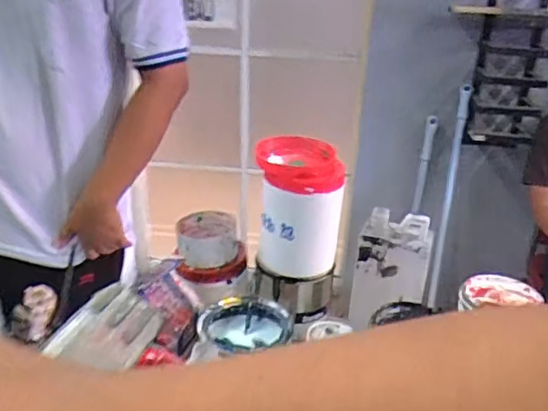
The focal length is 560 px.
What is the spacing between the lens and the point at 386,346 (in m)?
0.217

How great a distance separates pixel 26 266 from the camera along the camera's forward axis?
44.26 inches

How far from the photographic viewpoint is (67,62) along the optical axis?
37.42 inches

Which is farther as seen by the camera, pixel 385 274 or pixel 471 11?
pixel 471 11

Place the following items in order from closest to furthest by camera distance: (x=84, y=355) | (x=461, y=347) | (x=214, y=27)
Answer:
(x=461, y=347)
(x=84, y=355)
(x=214, y=27)

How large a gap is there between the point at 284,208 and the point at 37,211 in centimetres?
58.0

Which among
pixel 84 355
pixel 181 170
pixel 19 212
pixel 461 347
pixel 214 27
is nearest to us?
pixel 461 347

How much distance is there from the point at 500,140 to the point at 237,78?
0.986 metres

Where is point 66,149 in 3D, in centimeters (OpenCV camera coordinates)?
(-37.8, -10.2, 101.4)

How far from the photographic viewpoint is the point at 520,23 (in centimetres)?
163.1

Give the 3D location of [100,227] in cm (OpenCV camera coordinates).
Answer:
(-33.0, 4.2, 105.9)

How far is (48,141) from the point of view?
99.9 centimetres

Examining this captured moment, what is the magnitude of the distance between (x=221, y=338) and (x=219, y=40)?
1589 millimetres

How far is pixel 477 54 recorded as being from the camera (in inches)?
67.70

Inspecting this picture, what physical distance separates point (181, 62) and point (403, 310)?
60.3cm

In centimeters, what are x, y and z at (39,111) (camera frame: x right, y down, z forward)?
(-41.1, -16.6, 97.6)

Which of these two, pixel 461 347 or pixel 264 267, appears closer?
pixel 461 347

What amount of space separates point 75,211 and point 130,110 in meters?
0.222

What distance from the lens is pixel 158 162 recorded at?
7.240ft

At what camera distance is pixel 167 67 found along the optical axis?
3.328 feet

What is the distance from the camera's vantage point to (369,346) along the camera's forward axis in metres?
0.218

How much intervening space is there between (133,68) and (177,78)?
87 millimetres

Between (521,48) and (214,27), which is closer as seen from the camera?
(521,48)
